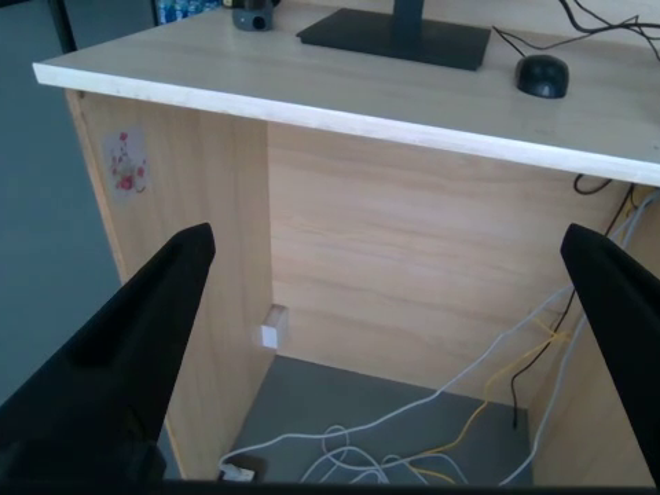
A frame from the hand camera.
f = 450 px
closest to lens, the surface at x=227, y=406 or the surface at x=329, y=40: The surface at x=329, y=40
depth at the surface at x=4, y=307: 147.6 cm
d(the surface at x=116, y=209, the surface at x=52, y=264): 127.6 cm
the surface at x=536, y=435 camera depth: 105.2 cm
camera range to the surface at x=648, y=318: 8.8 cm
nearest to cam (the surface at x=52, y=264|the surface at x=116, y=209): The surface at x=116, y=209
